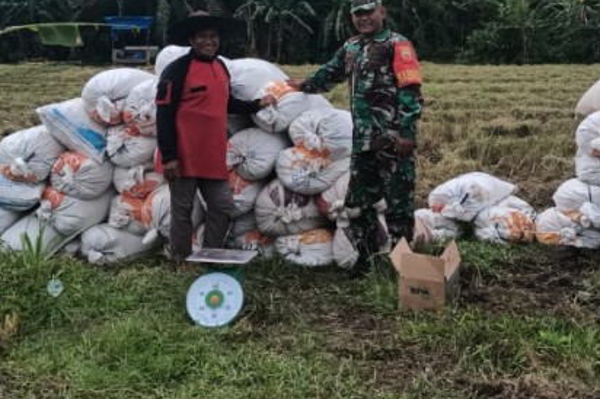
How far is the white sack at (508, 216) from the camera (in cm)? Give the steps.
Edges: (472, 221), (535, 221)
Actual span ~ 38.3 cm
Span in the image = 535 - 472 = 63 px
Focal length ~ 980 px
Distance = focal length * actual span / span in the image = 980 * 38.3 / 63 = 595.8 cm
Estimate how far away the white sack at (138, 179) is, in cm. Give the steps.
Edges: (112, 181), (163, 181)
Actual span ~ 30.1 cm
Span in the image = 163 - 112 = 51 px
Distance = focal length * actual span / span in the image = 980 * 30.1 / 51 = 578.4 cm
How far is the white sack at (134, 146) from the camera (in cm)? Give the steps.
Edges: (105, 146), (156, 146)
Actual span ~ 29.7 cm
Span in the image = 156 - 105 = 51 px
Distance = focal length * actual span / span in the image = 980 * 29.7 / 51 = 570.7 cm
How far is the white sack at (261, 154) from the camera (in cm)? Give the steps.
Edges: (228, 146), (288, 146)
Actual span ~ 34.8 cm
Span in the image = 288 - 228 = 60 px
Distance = focal length * actual span / span in the image = 980 * 34.8 / 60 = 568.4 cm
